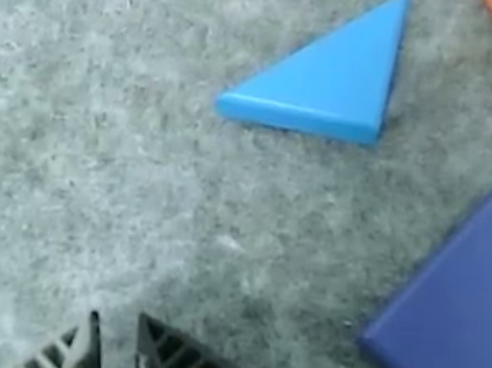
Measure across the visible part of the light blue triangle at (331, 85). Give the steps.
Physical size: about 2.4 cm
Edge pixels: (308, 45), (363, 142)
Apparent size = sqrt((363 - 308)^2 + (142 - 45)^2) = 112 px
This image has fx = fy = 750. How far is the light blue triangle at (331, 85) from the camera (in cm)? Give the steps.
Distance = focal length * physical size / apparent size = 750 * 2.4 / 112 = 16.1 cm
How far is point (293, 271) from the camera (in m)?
0.158
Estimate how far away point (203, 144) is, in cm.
16.3
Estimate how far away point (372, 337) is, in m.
0.144
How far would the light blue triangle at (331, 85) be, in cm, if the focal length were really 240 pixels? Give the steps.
Distance = focal length * physical size / apparent size = 240 * 2.4 / 112 = 5.1 cm
